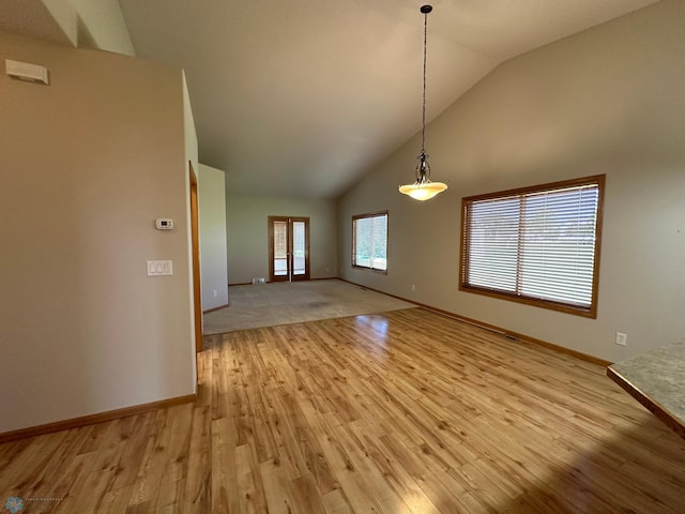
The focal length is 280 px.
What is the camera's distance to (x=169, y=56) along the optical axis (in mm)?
3295

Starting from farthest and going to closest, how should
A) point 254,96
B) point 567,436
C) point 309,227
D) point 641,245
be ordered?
point 309,227
point 254,96
point 641,245
point 567,436

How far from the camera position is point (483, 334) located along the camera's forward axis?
403 centimetres

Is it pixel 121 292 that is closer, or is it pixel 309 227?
pixel 121 292

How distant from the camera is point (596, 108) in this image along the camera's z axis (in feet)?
10.0

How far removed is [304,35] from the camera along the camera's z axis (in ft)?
10.6

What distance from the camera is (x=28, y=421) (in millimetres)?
1911

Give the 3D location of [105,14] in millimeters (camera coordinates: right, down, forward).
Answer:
(-1992, -2037, 2322)

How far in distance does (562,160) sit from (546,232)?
0.90 metres

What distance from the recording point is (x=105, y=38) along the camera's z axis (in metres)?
2.30

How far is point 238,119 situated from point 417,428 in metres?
4.93

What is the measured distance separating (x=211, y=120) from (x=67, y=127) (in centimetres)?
293

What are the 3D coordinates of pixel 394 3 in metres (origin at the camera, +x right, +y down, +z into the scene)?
(0.54, -2.64, 2.88)

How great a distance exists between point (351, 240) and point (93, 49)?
22.9 ft

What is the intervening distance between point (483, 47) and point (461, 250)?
2843mm

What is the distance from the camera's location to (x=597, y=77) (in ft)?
9.94

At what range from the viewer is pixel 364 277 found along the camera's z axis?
789cm

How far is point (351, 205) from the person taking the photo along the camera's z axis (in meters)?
8.47

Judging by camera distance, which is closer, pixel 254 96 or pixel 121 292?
pixel 121 292

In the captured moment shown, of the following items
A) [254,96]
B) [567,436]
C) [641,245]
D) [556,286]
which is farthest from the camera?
[254,96]

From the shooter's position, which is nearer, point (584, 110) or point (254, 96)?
point (584, 110)

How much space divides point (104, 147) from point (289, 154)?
167 inches

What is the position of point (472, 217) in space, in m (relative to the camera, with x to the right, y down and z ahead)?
(2.16, -0.65, 4.59)
